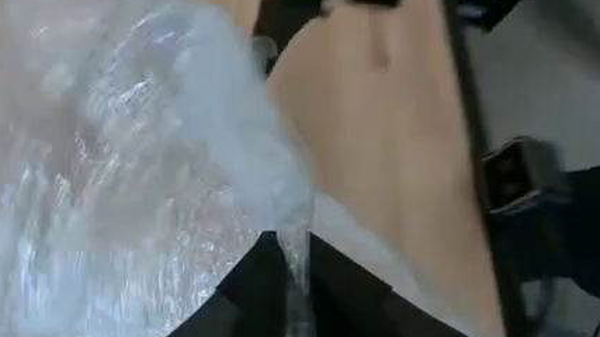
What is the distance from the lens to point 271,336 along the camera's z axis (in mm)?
63

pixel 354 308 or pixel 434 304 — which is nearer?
pixel 354 308

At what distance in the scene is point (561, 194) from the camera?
316 mm

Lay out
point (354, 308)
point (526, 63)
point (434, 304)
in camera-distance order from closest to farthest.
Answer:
point (354, 308)
point (434, 304)
point (526, 63)

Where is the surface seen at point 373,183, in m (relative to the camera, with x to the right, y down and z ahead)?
(0.051, 0.011, 0.338)

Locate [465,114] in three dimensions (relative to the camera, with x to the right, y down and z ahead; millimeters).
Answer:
(138, -46, 402)

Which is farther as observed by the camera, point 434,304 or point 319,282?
point 434,304

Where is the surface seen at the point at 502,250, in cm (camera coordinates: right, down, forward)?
(14.1, 5.8, 33.8)

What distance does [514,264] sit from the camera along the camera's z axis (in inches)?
13.09

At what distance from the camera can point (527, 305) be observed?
1.063ft

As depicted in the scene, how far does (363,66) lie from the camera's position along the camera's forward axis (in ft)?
1.293

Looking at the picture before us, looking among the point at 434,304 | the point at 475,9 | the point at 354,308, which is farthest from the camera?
the point at 475,9

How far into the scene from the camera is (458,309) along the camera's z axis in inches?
12.20

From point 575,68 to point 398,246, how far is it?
180.8cm

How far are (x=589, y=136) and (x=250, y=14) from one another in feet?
5.258

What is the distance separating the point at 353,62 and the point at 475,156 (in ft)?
0.409

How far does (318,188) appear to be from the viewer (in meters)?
0.321

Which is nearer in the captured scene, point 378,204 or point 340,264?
point 340,264

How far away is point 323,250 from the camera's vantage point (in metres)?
0.093

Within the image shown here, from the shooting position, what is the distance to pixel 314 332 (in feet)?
0.276

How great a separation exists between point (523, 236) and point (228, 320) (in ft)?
1.022

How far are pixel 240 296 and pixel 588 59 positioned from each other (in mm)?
2138

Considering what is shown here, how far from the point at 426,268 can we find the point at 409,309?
0.856 feet
